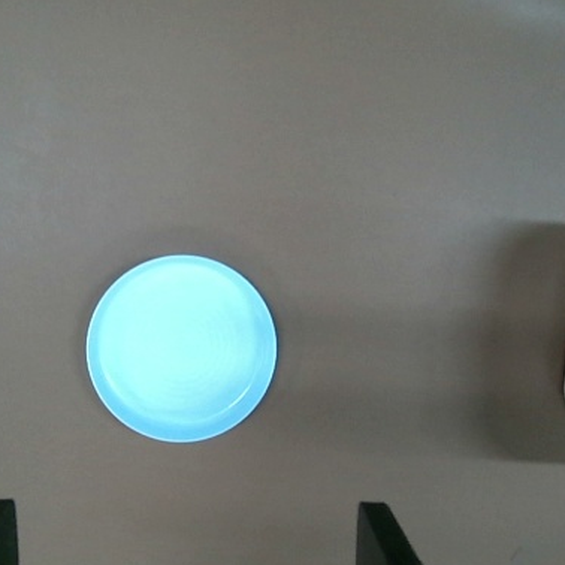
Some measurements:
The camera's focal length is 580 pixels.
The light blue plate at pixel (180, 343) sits 42 centimetres from the gripper's fingertips.
